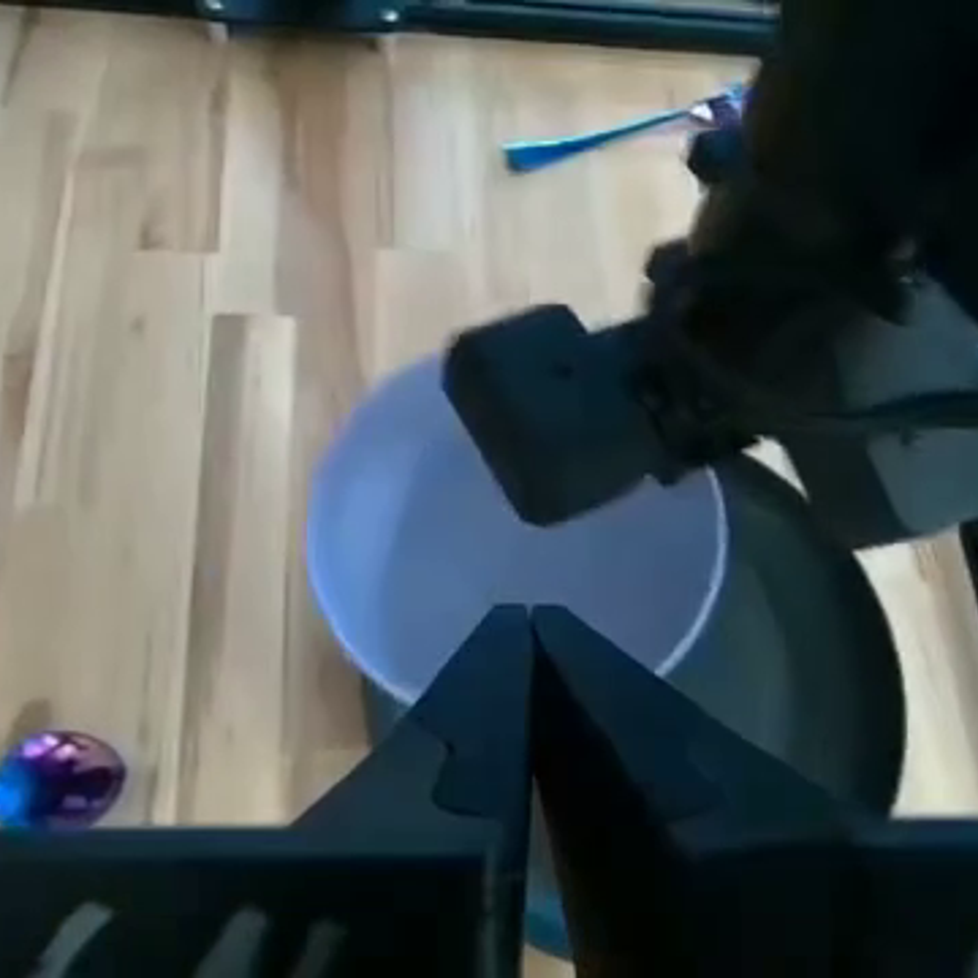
For alignment with the spoon @ (52, 783), how should the TCP move sideways and vertically in the tool frame?
a) left 18.0 cm, up 19.1 cm b) left 18.0 cm, down 19.1 cm c) right 18.0 cm, up 19.1 cm d) right 18.0 cm, down 19.1 cm
b
Range to the spoon @ (52, 783)?
a) 10.8 cm b) 37.2 cm c) 20.1 cm d) 69.0 cm
b
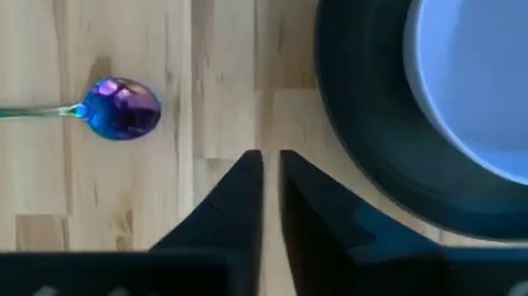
Range to the bowl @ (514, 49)?
a) 13.6 cm b) 7.1 cm c) 25.8 cm
c
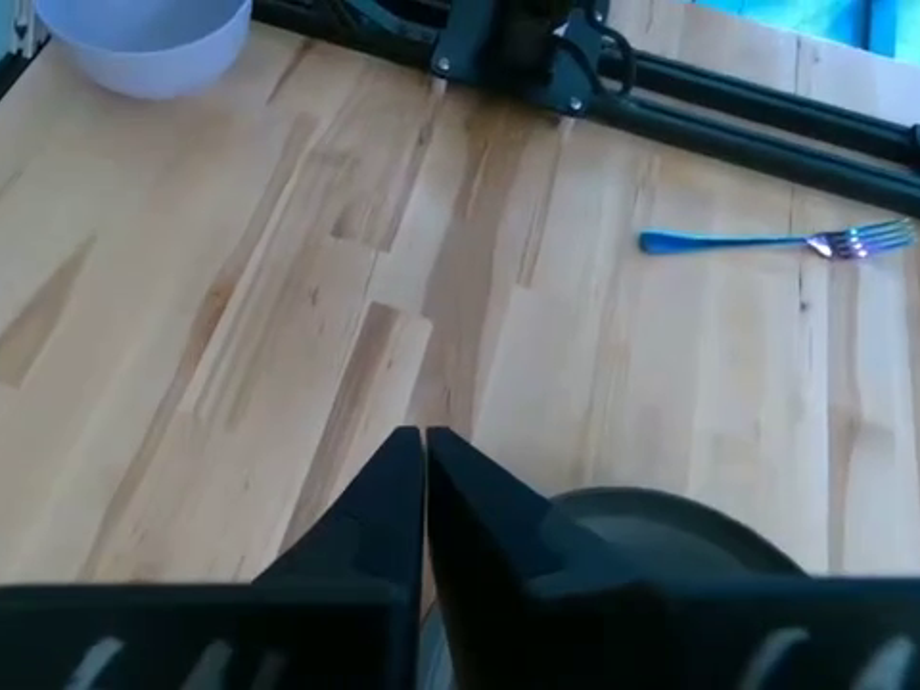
Range to the bowl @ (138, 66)?
a) 57.7 cm b) 40.1 cm
b
